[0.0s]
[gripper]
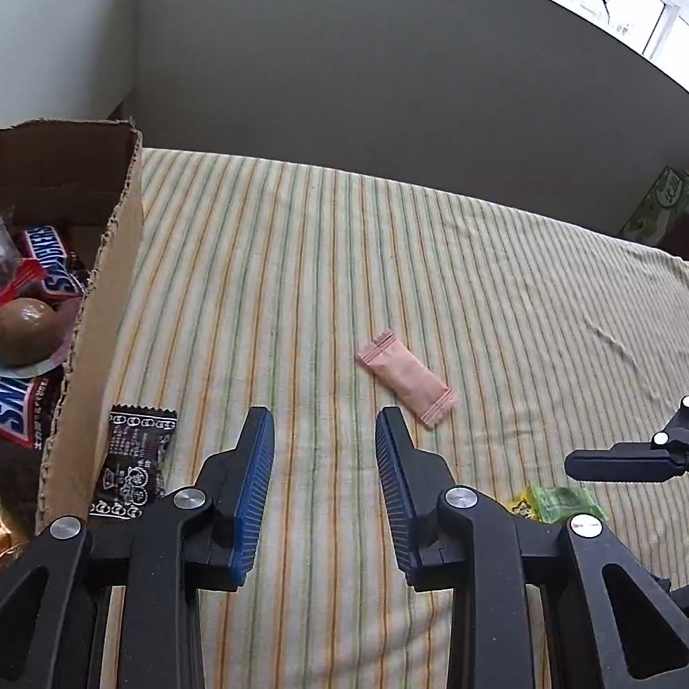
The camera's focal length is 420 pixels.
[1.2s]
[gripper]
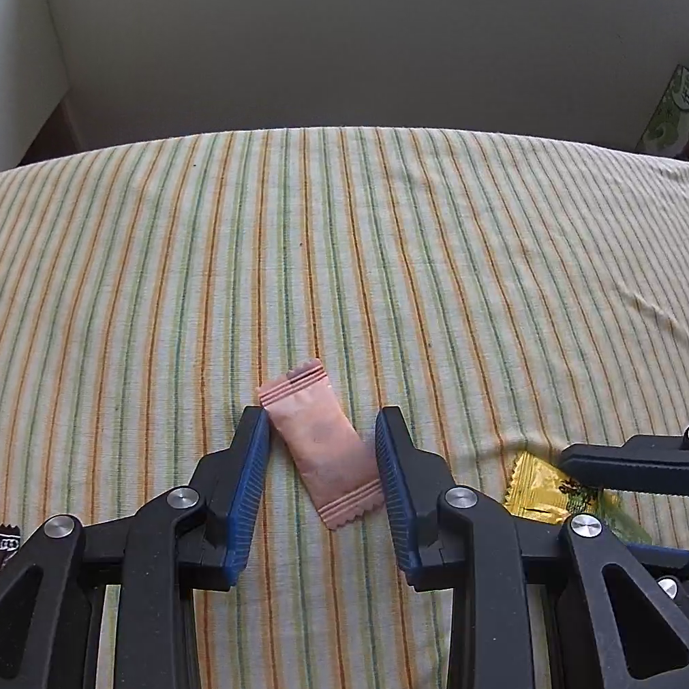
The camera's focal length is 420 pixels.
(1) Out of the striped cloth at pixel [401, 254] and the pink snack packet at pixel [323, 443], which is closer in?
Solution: the pink snack packet
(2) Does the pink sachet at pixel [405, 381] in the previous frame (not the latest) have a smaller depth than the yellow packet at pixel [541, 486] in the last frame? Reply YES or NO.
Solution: NO
